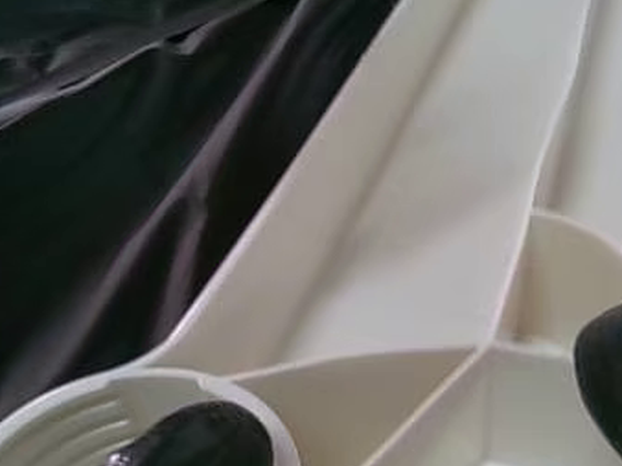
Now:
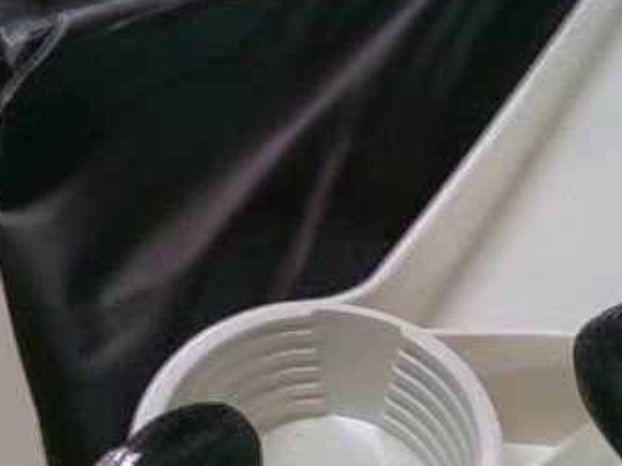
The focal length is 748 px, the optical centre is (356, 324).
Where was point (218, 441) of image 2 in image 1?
on the gripper
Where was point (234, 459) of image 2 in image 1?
on the gripper
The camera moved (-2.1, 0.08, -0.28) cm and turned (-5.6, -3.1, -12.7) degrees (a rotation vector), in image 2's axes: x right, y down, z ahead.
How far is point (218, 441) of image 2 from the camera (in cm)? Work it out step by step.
Match in image 1: it moves with the camera, so can't triangulate
Depth by eye ≈ 8.7 cm
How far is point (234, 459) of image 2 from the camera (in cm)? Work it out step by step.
Match in image 1: it moves with the camera, so can't triangulate
Depth by eye ≈ 8.9 cm
